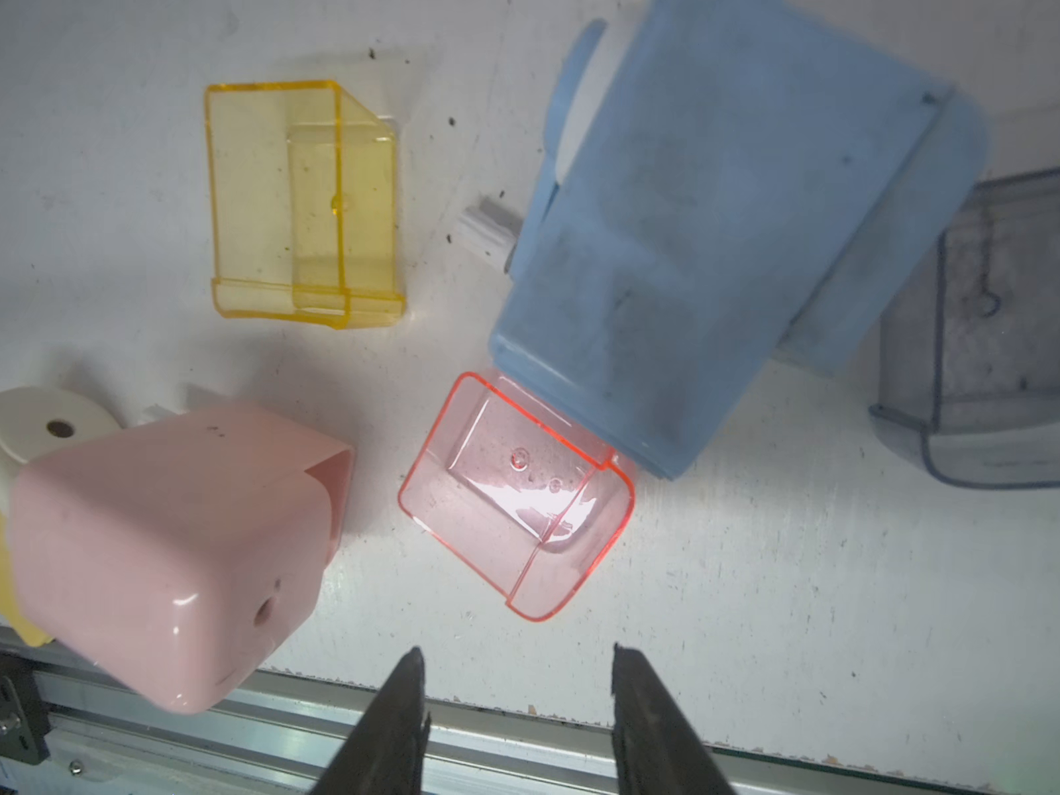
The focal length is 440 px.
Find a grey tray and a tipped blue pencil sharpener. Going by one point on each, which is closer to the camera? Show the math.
Grey tray: pixel (998, 330), depth ≈ 11.6 cm
Tipped blue pencil sharpener: pixel (723, 240), depth ≈ 8.3 cm
Comparison: 8.3 < 11.6
Answer: tipped blue pencil sharpener
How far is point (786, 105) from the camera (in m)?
0.08
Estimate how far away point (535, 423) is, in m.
0.15
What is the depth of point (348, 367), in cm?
16.7
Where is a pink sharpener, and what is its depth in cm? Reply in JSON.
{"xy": [173, 550], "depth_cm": 11.4}
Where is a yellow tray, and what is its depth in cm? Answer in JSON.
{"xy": [303, 199], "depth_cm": 15.5}
